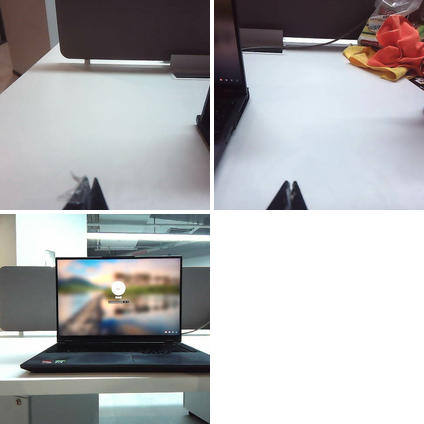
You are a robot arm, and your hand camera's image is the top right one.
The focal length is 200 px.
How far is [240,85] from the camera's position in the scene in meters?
0.369

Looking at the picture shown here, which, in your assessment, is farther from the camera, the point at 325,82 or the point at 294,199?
the point at 325,82

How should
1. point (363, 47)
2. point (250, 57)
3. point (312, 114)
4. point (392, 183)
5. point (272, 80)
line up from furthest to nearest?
point (363, 47)
point (250, 57)
point (272, 80)
point (312, 114)
point (392, 183)

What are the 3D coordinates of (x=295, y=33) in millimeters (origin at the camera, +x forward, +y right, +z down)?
(754, -91, -271)

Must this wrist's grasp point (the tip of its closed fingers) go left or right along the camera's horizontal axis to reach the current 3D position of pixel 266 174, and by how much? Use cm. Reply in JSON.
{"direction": "left", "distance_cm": 5.3}

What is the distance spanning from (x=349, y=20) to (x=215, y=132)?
63.8 cm

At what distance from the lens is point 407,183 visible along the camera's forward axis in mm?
268

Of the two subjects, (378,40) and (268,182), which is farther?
(378,40)

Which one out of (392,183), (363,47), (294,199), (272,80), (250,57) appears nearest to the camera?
(294,199)

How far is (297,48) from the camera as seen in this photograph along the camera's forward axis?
725mm

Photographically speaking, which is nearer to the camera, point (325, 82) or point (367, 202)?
point (367, 202)

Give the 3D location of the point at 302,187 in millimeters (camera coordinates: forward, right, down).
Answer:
(245, -20, 101)

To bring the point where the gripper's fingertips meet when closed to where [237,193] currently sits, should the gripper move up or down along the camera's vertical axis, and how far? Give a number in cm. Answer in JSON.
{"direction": "down", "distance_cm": 6.7}

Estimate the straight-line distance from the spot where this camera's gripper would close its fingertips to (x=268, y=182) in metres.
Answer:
0.168

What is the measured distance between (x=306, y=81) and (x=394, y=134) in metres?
0.244

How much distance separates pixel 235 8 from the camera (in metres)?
0.302

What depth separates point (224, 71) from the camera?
1.150ft

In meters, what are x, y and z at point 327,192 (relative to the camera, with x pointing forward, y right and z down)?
(0.243, 0.010, 0.106)

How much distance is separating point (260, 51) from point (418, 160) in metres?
0.563

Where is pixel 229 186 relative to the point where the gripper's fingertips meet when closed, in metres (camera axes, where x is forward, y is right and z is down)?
(0.140, -0.093, 0.061)

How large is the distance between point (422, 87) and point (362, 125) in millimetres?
250

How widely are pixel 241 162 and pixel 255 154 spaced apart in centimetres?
2.2

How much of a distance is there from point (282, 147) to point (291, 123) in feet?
0.197

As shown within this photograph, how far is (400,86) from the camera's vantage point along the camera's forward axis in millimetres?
523

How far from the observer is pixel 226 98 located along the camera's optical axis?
35.9 cm

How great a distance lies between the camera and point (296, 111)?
383 mm

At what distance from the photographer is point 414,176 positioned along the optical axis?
0.913 feet
